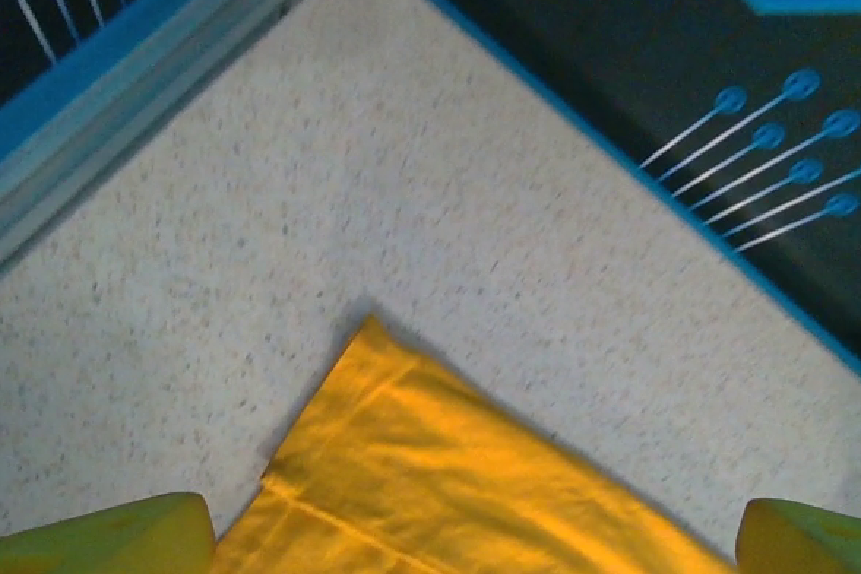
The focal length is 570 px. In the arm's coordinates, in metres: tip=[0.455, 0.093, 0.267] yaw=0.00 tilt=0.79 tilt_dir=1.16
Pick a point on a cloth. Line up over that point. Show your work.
Cloth: pixel (417, 532)
Going straight down, the gripper lands at: (307, 477)
Gap right in the image ~ 0.064 m
Gap up in the image ~ -0.031 m
Image right, in the arm's axes = (cos(yaw), sin(yaw)) = (cos(0.00), sin(0.00)) = (1.000, 0.000)
Image up, in the arm's axes = (-sin(yaw), cos(yaw)) = (0.000, 1.000)
Move = gap right * image right + gap up * image up = 0.064 * (1.000, 0.000) + (-0.031) * (0.000, 1.000) = (0.064, -0.031) m
Target = tip + move = (0.455, 0.093) + (0.064, -0.031) = (0.519, 0.062) m
Distance to move = sqrt(0.064**2 + (-0.031)**2) = 0.071 m
Already lined up (within 0.02 m)? 0.071 >= 0.02, so no
